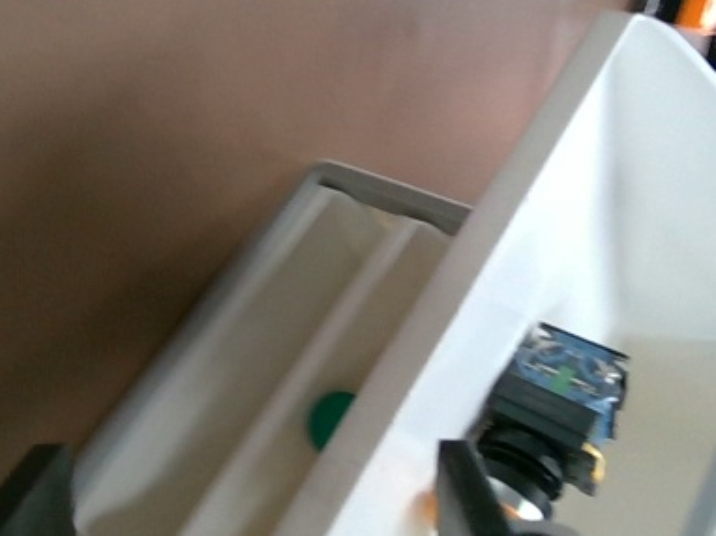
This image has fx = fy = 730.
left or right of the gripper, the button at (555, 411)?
Right

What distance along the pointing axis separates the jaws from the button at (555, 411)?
7.7 cm

